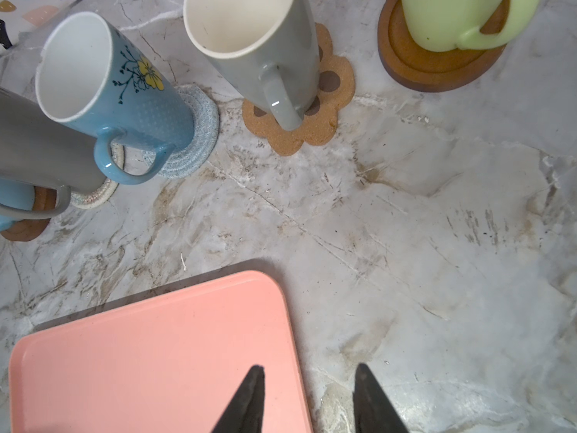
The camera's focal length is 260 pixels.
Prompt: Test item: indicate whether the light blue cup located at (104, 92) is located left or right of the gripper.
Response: Left.

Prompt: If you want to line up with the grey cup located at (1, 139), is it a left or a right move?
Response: Left.

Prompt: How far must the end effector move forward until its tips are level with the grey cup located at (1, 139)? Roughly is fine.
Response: Around 18 centimetres.

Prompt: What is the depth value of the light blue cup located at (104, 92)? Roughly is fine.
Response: Around 19 centimetres.

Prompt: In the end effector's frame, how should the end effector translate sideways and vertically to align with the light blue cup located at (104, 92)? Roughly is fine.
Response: Left by 15 centimetres / up by 9 centimetres.

